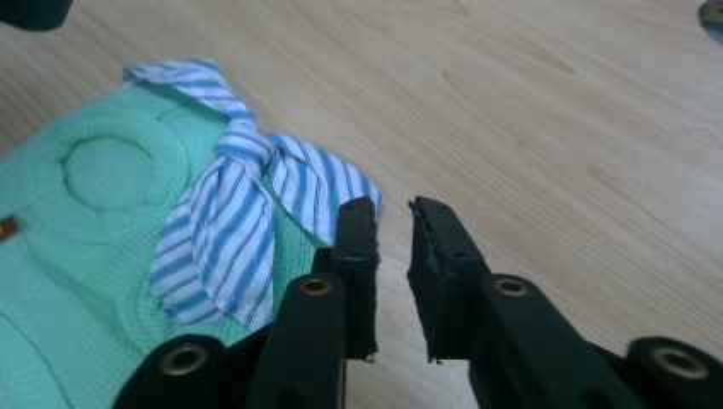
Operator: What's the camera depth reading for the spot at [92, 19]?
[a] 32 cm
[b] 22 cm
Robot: [b]
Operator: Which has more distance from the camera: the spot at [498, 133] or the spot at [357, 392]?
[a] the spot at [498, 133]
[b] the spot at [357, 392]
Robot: [a]
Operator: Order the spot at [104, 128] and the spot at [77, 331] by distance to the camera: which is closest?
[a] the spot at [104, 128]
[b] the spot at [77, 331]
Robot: [b]
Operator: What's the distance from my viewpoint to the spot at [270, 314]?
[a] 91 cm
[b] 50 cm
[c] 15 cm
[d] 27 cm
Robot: [c]
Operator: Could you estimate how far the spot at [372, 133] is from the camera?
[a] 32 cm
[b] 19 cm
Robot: [b]
